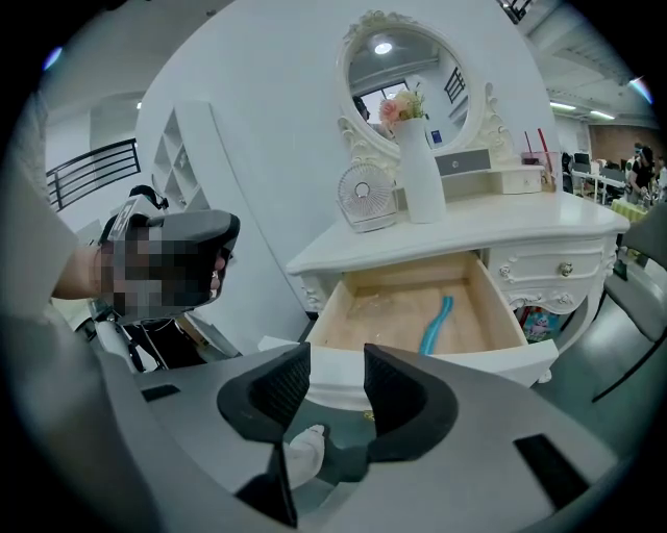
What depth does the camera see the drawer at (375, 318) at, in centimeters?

Roughly 34.1 centimeters.

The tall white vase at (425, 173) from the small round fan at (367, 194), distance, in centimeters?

~15.1 centimeters

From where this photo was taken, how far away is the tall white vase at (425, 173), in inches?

The camera is 11.3 inches from the tall white vase at (425, 173).

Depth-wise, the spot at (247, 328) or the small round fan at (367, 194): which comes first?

Should be the small round fan at (367, 194).

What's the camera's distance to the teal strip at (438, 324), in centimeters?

The teal strip at (438, 324) sits about 26.0 centimeters away.

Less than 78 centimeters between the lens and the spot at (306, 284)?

yep

